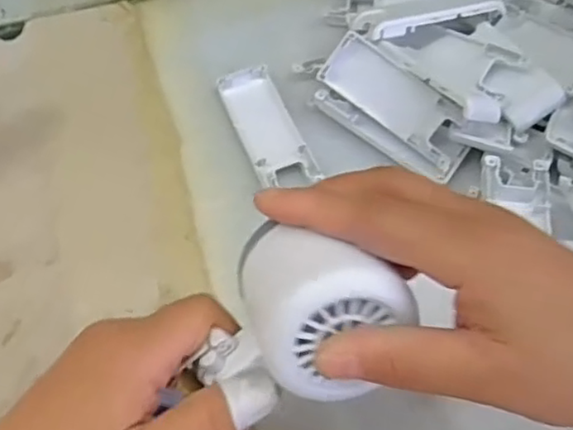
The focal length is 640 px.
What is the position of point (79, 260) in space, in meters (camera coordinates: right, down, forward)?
(-0.132, 0.028, 0.398)

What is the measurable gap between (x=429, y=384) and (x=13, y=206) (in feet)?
0.99

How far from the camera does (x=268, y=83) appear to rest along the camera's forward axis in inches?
17.86

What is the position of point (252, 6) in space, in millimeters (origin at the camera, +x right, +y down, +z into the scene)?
(-27, -165, 491)

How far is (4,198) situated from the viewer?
0.41m

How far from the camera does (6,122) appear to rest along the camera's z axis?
0.43 meters

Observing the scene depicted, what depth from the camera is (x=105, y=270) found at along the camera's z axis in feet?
1.30

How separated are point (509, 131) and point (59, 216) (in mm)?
304

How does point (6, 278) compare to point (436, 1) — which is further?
point (436, 1)

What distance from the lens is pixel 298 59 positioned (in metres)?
0.47

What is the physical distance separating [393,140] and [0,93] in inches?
11.11

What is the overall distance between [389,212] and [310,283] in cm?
3.6

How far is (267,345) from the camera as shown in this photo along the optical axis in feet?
0.73

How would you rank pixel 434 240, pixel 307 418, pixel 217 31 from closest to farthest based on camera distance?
pixel 434 240
pixel 307 418
pixel 217 31

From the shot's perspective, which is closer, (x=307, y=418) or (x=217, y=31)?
(x=307, y=418)

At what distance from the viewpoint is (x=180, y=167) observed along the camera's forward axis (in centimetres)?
43.0

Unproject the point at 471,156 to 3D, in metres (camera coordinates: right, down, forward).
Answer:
(0.123, -0.040, 0.436)

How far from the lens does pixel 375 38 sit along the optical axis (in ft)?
1.42

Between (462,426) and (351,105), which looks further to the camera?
(351,105)

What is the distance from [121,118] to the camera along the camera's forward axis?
1.451ft

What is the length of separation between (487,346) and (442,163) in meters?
0.24

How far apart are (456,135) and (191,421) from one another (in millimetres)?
275

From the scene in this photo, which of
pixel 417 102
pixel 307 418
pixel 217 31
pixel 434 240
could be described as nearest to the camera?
pixel 434 240
